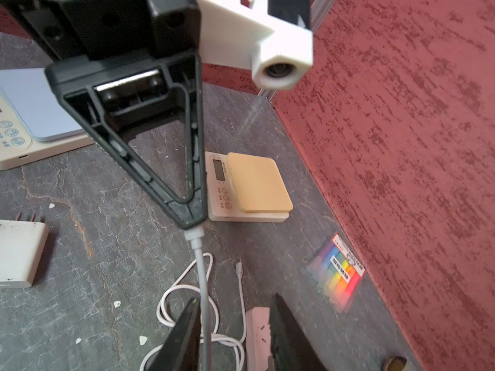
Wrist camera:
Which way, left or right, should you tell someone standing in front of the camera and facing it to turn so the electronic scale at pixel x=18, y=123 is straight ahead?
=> right
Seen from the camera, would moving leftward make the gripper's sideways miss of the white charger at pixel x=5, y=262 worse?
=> no
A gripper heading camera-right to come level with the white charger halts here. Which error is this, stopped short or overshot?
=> overshot
